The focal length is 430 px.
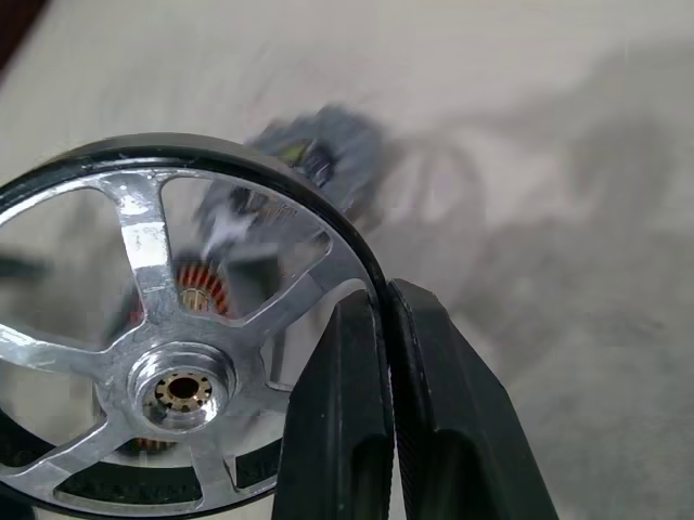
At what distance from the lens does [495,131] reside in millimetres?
160

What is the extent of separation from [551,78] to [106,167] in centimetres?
15.1

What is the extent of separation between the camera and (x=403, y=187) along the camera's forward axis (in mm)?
174

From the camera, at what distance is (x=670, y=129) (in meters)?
0.129

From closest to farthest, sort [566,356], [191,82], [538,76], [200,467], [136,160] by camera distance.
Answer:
[136,160], [200,467], [566,356], [538,76], [191,82]

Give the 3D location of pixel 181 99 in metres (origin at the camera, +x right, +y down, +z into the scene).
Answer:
(-0.111, -0.110, 0.291)

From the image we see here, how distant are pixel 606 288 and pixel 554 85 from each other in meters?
0.077

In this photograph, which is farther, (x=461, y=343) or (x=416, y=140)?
(x=416, y=140)

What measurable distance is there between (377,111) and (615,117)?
3.68 inches

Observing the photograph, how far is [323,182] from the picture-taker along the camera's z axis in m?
0.194

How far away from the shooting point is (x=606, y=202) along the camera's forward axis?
0.436ft

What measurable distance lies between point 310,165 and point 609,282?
5.16 inches

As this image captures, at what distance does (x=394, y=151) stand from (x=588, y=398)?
0.380 feet

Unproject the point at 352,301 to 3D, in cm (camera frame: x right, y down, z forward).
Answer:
(0.2, 0.8, 8.4)

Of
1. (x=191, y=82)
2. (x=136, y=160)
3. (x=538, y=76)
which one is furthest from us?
(x=191, y=82)

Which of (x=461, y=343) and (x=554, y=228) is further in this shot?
(x=554, y=228)

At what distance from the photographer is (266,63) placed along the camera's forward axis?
0.249 meters

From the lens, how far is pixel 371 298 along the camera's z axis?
0.088 m

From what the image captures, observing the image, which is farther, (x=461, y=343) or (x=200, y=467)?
(x=200, y=467)

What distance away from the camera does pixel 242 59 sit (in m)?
0.265

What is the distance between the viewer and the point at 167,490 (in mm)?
102

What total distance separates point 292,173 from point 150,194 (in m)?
0.026

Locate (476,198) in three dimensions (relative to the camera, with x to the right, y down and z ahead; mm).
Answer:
(49, -22, 156)
